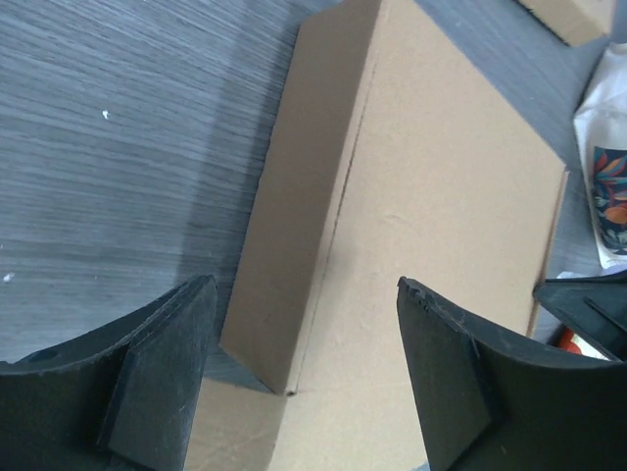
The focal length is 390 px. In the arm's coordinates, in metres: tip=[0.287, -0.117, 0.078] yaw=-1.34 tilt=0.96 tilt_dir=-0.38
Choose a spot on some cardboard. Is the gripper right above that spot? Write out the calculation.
Cardboard: pixel (580, 22)
Spot straight below the gripper: (225, 259)
Offset right in the picture ≈ 0.384 m
Offset up in the picture ≈ 0.201 m
Picture right, in the arm's axes = (cos(yaw), sin(yaw)) = (cos(-1.34), sin(-1.34)) = (0.229, -0.973)
Picture up, in the arm's axes = (-sin(yaw), cos(yaw)) = (0.973, 0.229)
Move = offset right × picture right + offset up × picture up = 0.384 × (0.229, -0.973) + 0.201 × (0.973, 0.229) = (0.284, -0.328) m
Target = tip + move = (0.287, -0.117) + (0.284, -0.328) = (0.571, -0.445) m
Distance to move = √(0.284² + (-0.328)²) = 0.434 m
Lined up (within 0.02 m)? 0.434 ≥ 0.02, so no
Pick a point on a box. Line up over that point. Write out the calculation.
Box: pixel (404, 171)
Spot straight below the gripper: (225, 259)
Offset right in the picture ≈ 0.068 m
Offset up in the picture ≈ 0.045 m
Picture right, in the arm's axes = (cos(yaw), sin(yaw)) = (cos(-1.34), sin(-1.34)) = (0.229, -0.973)
Picture up, in the arm's axes = (-sin(yaw), cos(yaw)) = (0.973, 0.229)
Move = offset right × picture right + offset up × picture up = 0.068 × (0.229, -0.973) + 0.045 × (0.973, 0.229) = (0.059, -0.056) m
Target = tip + move = (0.287, -0.117) + (0.059, -0.056) = (0.346, -0.173) m
Distance to move = √(0.059² + (-0.056)²) = 0.081 m
Lined up to begin with (within 0.02 m)? 0.081 ≥ 0.02, so no
